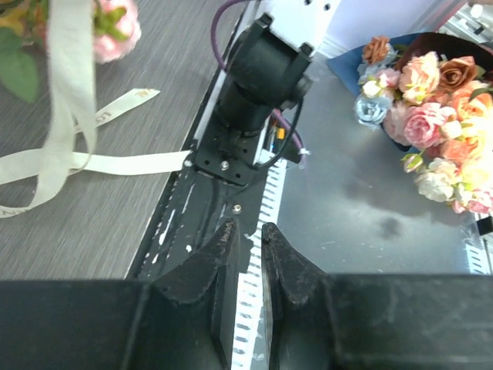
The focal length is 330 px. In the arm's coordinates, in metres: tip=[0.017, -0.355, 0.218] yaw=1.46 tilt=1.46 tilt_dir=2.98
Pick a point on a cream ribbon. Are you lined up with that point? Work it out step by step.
Cream ribbon: pixel (51, 162)
Where the gripper would land, going straight down: (160, 316)
Gap right in the picture: about -0.127 m
Gap up in the picture: about 0.126 m
Picture right, in the arm's axes = (cos(yaw), sin(yaw)) = (cos(1.46), sin(1.46)) = (0.111, 0.994)
Picture up, in the arm's axes = (-sin(yaw), cos(yaw)) = (-0.994, 0.111)
Move = gap right * picture right + gap up * picture up = -0.127 * (0.111, 0.994) + 0.126 * (-0.994, 0.111) = (-0.139, -0.112) m
Target = tip + move = (0.017, -0.355) + (-0.139, -0.112) = (-0.122, -0.467) m
Distance to move = sqrt((-0.139)^2 + (-0.112)^2) = 0.179 m
Lined up (within 0.02 m)? 0.179 >= 0.02, so no
